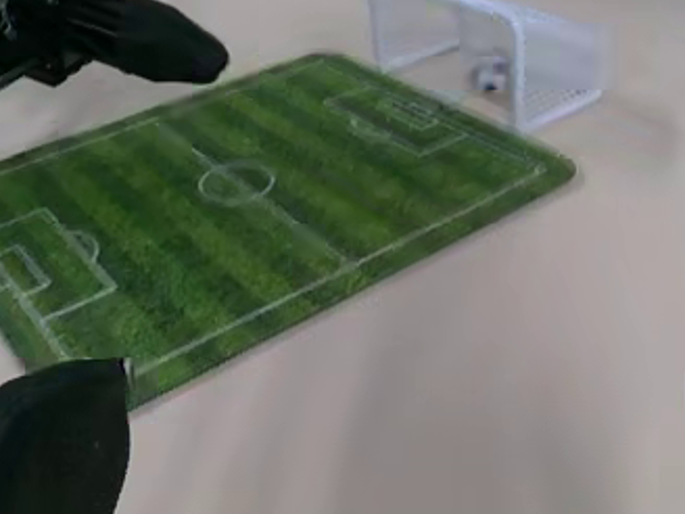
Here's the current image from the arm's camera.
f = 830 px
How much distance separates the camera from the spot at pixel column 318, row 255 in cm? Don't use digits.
Thirty-three centimetres.
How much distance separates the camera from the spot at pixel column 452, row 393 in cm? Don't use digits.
Twenty-six centimetres.
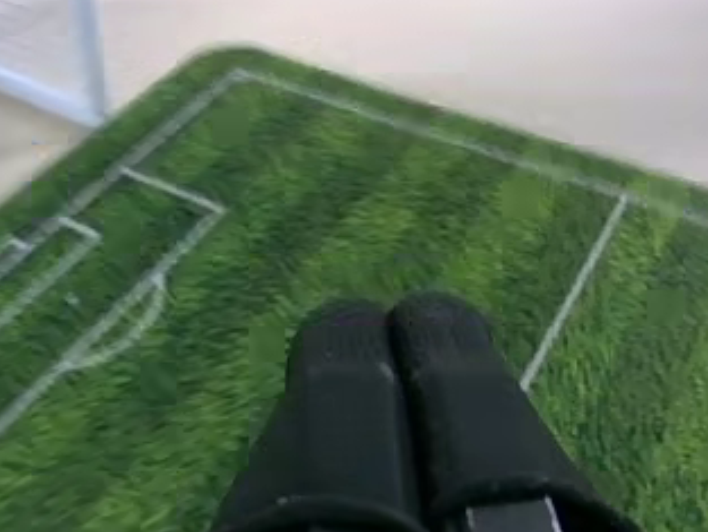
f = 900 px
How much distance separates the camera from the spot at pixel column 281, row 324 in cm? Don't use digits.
Eighteen centimetres.
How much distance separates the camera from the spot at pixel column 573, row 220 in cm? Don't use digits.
Twenty centimetres.
